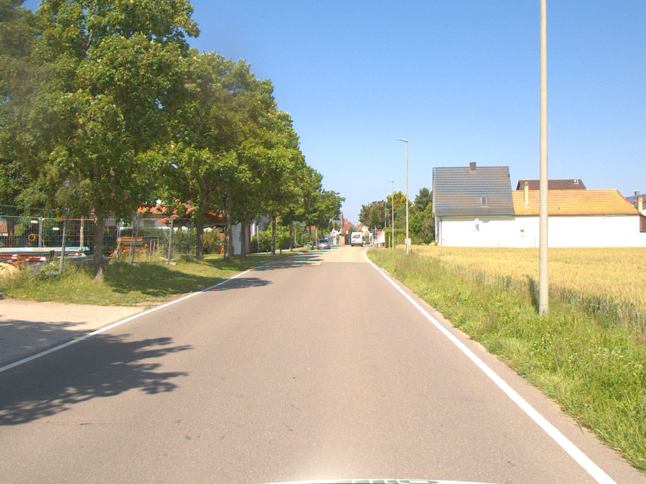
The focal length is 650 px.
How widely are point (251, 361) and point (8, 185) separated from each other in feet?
122

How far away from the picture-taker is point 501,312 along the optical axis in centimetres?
1126

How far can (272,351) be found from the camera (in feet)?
28.9

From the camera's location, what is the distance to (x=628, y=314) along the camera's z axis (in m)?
9.72

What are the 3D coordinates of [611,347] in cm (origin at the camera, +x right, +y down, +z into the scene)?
(347, 121, 770)

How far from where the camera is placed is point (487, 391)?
6523 mm

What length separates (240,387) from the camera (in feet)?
22.2

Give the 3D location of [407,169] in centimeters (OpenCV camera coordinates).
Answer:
(598, -494, 4610)

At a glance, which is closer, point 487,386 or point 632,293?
point 487,386

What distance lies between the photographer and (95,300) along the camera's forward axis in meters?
15.2

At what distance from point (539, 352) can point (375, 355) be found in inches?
81.4

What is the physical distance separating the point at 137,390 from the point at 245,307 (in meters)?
7.62

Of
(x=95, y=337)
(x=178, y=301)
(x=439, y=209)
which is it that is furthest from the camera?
(x=439, y=209)

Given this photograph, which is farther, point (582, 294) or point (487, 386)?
point (582, 294)

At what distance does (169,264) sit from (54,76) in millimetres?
12415

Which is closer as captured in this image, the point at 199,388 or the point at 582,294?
the point at 199,388

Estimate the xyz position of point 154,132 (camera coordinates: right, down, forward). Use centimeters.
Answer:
(-431, -270, 1693)

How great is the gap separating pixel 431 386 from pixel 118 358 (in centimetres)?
405

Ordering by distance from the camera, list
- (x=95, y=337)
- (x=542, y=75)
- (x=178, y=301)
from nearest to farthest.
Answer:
(x=95, y=337) → (x=542, y=75) → (x=178, y=301)

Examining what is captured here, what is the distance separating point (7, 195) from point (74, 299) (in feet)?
92.0

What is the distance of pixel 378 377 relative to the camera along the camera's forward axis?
7074mm

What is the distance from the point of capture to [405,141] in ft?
151

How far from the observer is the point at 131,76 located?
50.9ft
